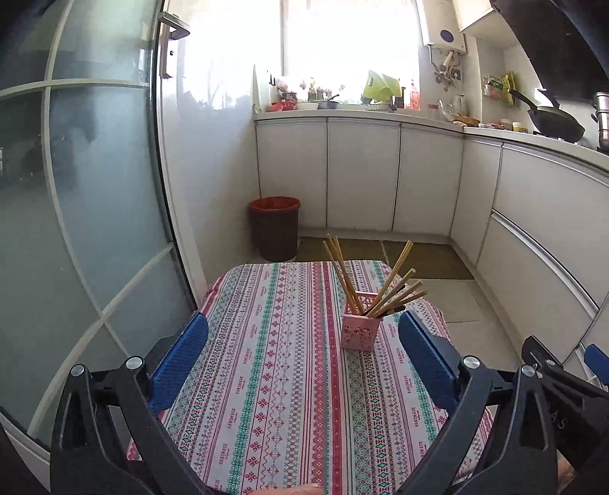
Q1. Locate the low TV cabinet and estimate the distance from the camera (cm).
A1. I can't answer that: there isn't a low TV cabinet in the photo.

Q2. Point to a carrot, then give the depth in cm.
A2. There isn't a carrot in this view.

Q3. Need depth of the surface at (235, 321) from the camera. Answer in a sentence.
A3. The surface at (235, 321) is at a depth of 52.5 centimetres.

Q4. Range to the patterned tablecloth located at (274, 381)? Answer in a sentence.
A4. In camera coordinates, the patterned tablecloth located at (274, 381) has a depth of 38.3 centimetres.

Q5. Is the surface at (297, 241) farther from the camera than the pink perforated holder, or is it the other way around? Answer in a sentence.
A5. From the camera's viewpoint, the farther of the surface at (297, 241) and the pink perforated holder is the surface at (297, 241).

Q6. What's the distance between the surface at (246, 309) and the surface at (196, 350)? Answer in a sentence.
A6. The surface at (246, 309) and the surface at (196, 350) sit about 49.2 centimetres from each other.

